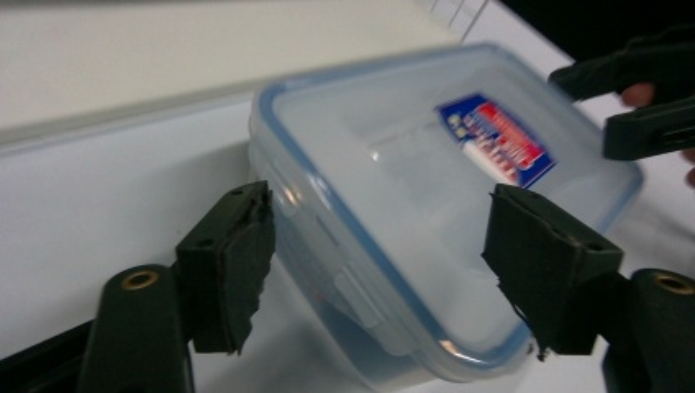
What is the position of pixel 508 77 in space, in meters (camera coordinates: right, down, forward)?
(0.105, -0.078, 0.232)

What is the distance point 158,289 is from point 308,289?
8.9cm

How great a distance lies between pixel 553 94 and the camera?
228 mm

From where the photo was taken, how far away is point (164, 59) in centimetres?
19.6

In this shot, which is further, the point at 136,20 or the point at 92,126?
the point at 136,20

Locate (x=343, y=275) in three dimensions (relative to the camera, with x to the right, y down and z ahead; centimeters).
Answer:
(-0.1, 2.7, 12.1)

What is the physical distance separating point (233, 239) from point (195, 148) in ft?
0.429

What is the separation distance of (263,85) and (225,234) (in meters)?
0.171

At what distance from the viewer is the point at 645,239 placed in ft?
0.928

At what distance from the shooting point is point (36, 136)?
155mm

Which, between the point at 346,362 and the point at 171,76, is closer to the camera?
the point at 346,362

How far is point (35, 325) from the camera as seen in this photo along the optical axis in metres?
0.121

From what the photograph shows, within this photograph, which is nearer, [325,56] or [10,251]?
[10,251]

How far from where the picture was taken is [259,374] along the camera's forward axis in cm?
13.6

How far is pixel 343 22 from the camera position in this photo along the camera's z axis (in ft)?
0.939

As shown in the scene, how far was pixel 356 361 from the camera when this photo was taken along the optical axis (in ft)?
0.488
